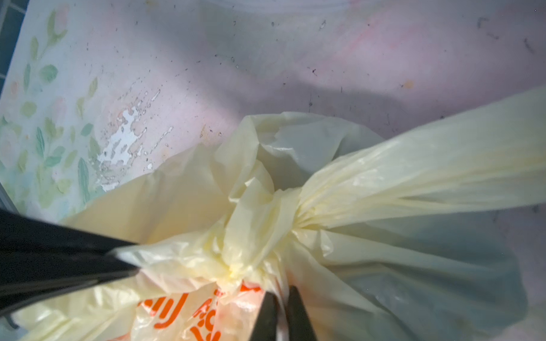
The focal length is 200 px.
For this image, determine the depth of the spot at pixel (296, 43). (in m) about 0.187 metres
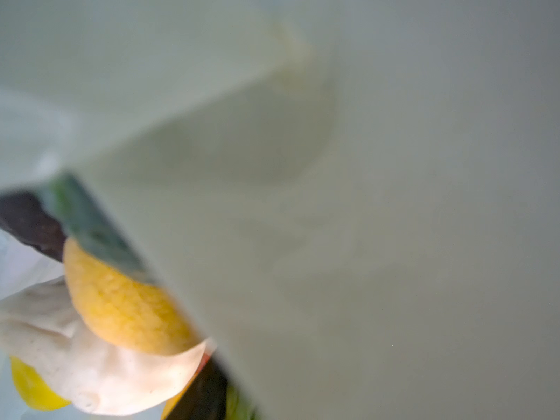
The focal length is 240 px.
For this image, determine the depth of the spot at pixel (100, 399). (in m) about 0.082 metres
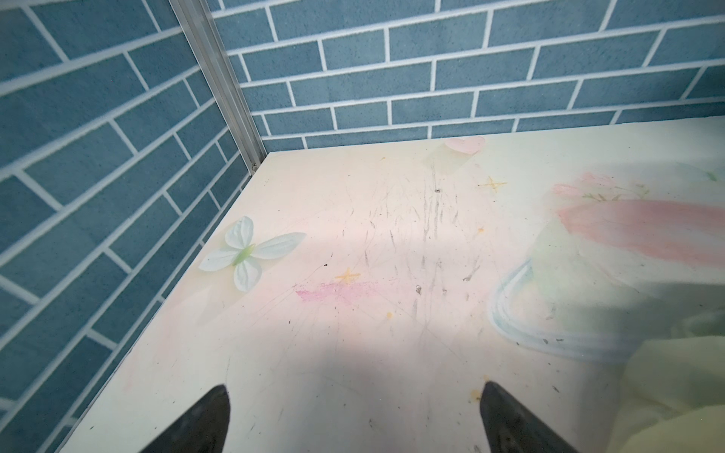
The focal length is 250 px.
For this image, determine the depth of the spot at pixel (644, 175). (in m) about 0.269 metres
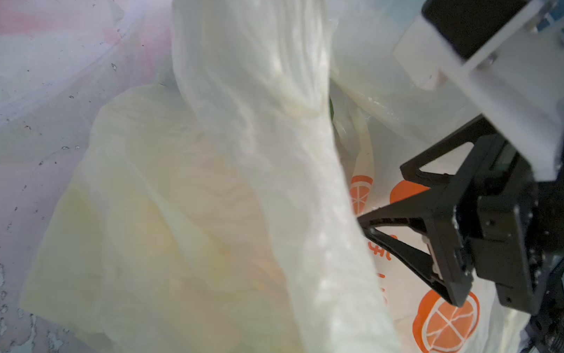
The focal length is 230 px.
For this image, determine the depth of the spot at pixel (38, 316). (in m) about 0.186 metres
